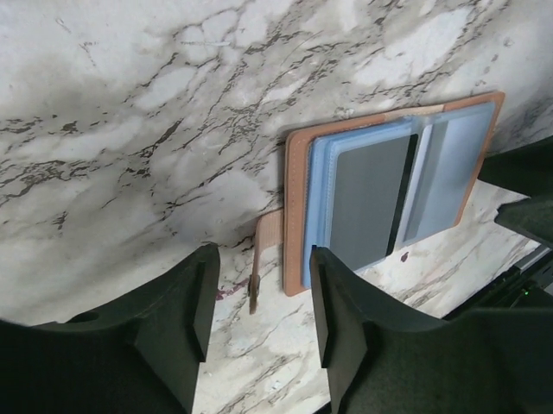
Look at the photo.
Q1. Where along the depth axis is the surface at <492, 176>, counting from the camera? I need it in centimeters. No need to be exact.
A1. ~24 centimeters

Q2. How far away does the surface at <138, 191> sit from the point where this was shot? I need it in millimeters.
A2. ~135 millimeters

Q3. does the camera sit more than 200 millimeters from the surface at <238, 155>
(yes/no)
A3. no

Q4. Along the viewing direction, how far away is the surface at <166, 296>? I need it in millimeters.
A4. ~88 millimeters

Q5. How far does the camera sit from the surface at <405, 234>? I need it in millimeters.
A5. ~228 millimeters

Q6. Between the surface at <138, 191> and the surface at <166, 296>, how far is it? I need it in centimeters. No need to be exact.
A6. ~6 centimeters

